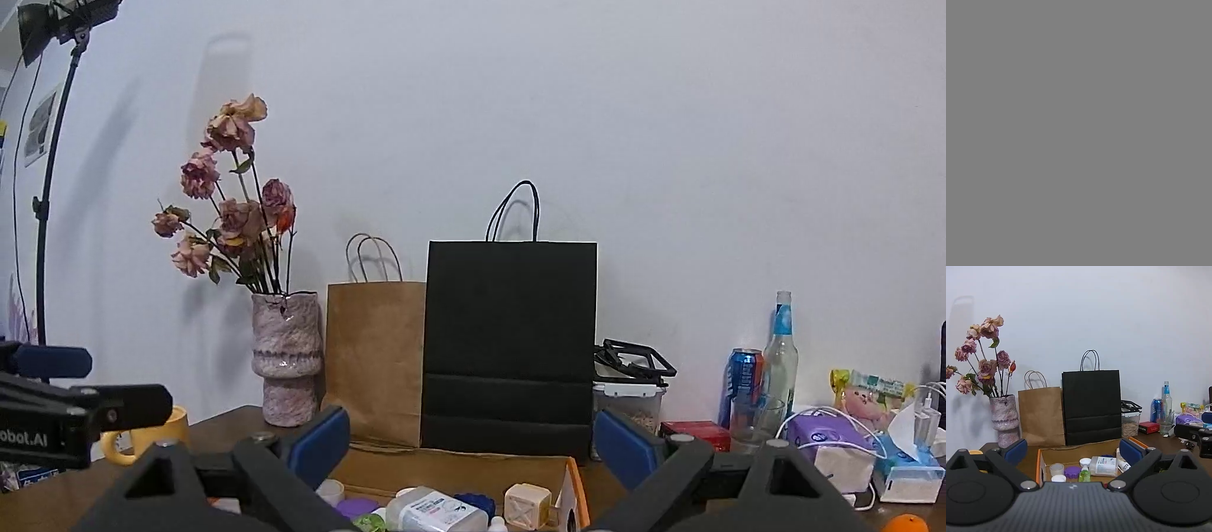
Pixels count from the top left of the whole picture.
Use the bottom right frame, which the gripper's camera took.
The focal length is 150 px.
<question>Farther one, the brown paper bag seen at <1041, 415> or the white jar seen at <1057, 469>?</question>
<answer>The brown paper bag is deeper.</answer>
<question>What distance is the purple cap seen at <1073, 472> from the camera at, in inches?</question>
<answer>16.3 inches.</answer>
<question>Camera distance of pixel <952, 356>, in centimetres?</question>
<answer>About 63.8 centimetres.</answer>
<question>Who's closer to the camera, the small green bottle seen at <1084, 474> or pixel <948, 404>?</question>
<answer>The small green bottle seen at <1084, 474> is closer.</answer>
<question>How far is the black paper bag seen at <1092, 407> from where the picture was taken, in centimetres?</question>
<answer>About 66.0 centimetres from the camera.</answer>
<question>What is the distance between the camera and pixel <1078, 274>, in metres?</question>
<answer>Maybe 0.690 metres.</answer>
